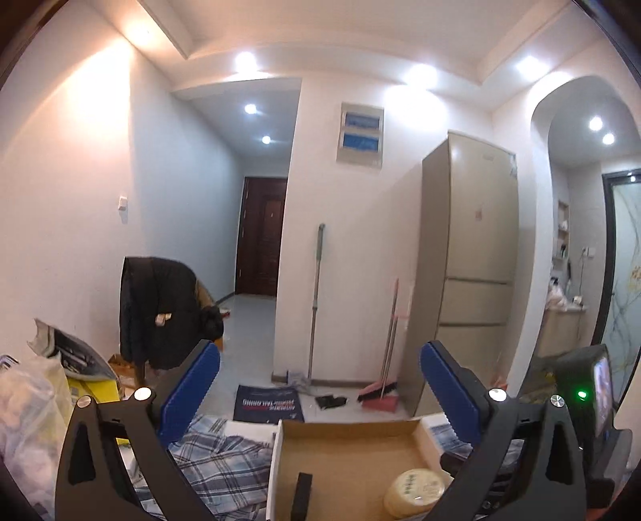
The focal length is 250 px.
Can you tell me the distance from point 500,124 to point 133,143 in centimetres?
303.1

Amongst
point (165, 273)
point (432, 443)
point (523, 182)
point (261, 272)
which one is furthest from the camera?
point (261, 272)

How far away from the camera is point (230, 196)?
369.7 centimetres

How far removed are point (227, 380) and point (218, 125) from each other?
2.901 metres

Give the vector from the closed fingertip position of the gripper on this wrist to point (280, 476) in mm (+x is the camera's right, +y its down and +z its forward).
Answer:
(-55, 251, 119)

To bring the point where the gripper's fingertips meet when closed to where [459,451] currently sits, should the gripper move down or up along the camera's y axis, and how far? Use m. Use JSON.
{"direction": "down", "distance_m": 0.276}

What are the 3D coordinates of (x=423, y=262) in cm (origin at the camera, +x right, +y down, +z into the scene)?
(67.4, -5.5, 150.9)

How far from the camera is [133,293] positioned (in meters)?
1.049

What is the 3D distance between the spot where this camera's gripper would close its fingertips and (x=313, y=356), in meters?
1.671

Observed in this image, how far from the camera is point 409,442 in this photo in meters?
0.330

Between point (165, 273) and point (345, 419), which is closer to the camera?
point (165, 273)

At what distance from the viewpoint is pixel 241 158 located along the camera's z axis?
385.9 centimetres

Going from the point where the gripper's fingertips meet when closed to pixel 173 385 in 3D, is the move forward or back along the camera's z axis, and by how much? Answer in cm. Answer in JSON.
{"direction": "back", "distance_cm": 6.1}

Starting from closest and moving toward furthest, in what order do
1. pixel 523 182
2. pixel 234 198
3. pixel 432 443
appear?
pixel 432 443 → pixel 523 182 → pixel 234 198

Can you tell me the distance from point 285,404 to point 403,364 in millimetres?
881

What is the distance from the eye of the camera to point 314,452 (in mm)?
309

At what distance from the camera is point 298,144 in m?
1.575

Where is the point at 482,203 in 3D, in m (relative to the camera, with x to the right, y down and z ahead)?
(0.889, -0.369, 1.104)

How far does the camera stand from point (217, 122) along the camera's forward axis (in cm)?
245.6

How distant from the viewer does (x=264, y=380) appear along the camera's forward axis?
67.37 inches

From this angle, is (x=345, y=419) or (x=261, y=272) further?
(x=261, y=272)

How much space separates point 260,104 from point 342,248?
1.811 meters

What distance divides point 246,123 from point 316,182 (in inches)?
69.58

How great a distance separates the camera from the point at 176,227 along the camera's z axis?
2.268 meters

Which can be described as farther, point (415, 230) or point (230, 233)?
point (230, 233)

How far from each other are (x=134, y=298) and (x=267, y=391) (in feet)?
3.533

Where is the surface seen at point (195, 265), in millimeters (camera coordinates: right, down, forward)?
(-1555, -70, 2802)
